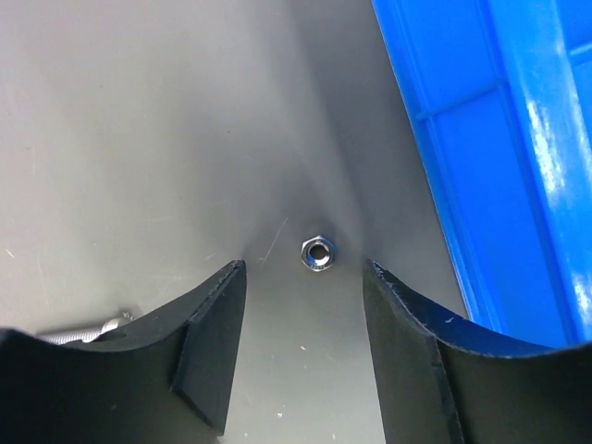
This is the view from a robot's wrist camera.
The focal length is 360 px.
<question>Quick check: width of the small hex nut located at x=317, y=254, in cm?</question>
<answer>The small hex nut located at x=317, y=254: about 1.5 cm.</answer>
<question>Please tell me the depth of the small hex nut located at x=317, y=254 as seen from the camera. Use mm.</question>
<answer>I'd estimate 151 mm.</answer>
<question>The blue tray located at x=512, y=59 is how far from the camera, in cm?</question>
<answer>The depth is 5.9 cm.</answer>
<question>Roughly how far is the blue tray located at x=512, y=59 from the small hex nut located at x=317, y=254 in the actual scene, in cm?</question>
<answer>Roughly 10.4 cm.</answer>
